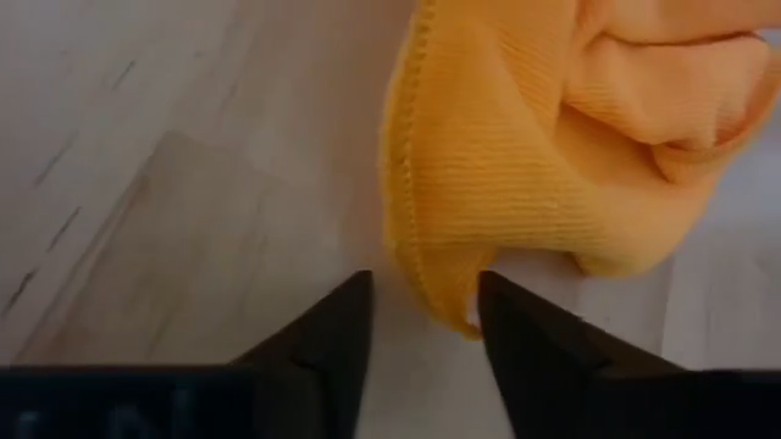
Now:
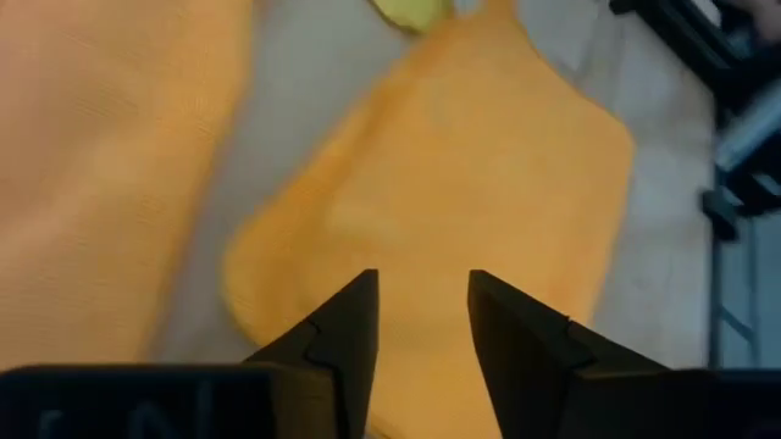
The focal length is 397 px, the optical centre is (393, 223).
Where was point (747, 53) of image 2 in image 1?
out of view
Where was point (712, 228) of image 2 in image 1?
out of view
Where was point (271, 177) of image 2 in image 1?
out of view
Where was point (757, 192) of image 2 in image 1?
out of view
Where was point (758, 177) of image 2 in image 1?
out of view
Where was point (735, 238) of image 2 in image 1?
out of view
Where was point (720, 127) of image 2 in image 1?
out of view
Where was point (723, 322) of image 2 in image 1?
out of view
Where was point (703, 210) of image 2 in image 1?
out of view
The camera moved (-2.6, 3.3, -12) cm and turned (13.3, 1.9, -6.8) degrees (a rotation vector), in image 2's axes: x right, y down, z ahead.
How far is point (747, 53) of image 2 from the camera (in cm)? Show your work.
Same point in image 1: out of view, so can't triangulate
Depth ~ 43.5 cm
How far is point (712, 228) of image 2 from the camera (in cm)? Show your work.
Same point in image 1: out of view, so can't triangulate
Depth ~ 37.1 cm
